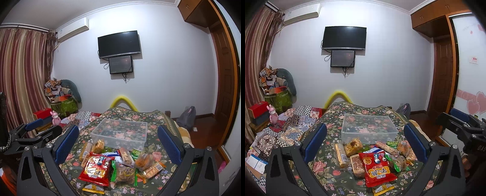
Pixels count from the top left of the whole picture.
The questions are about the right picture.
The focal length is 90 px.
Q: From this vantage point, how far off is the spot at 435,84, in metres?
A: approximately 1.744m
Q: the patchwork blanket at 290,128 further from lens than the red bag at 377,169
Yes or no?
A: yes
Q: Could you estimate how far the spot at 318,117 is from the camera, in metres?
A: approximately 0.919m
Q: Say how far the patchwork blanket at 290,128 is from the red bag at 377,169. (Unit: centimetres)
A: approximately 82.5cm
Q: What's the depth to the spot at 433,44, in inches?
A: approximately 62.0in
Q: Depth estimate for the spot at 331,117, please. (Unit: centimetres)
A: approximately 60.7cm
